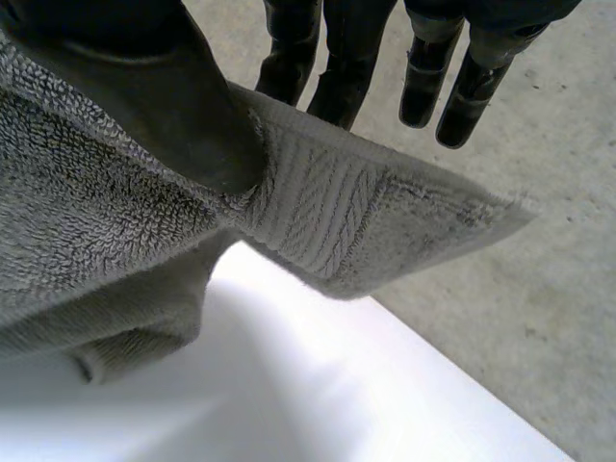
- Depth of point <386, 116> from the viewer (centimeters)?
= 61.9
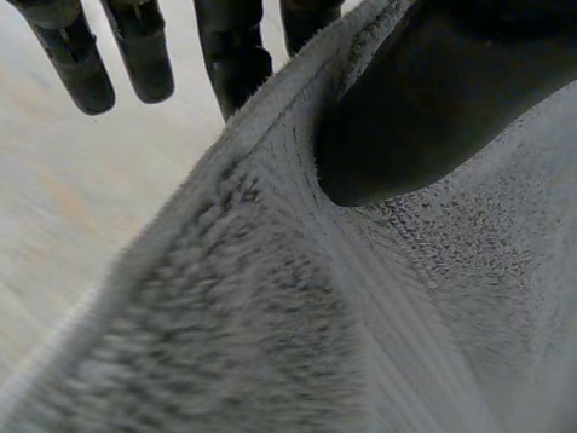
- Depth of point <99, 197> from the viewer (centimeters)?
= 57.7
